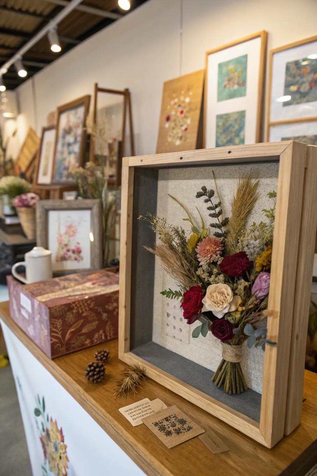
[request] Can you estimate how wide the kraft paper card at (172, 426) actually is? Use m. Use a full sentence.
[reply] The physical width of the kraft paper card at (172, 426) comes out to 0.061 m.
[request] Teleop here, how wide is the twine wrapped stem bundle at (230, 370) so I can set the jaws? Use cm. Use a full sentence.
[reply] Measured across, the twine wrapped stem bundle at (230, 370) comes to 4.1 cm.
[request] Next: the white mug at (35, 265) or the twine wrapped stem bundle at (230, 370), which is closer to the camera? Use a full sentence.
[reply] Of the white mug at (35, 265) and the twine wrapped stem bundle at (230, 370), nearest the camera position is the twine wrapped stem bundle.
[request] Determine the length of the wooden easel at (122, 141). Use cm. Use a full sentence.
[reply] At full length, the wooden easel at (122, 141) measures close to 37.8 cm.
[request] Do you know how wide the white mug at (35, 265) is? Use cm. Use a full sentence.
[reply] Edge to edge, the white mug at (35, 265) spans 10.2 cm.
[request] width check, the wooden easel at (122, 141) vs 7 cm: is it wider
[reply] yes
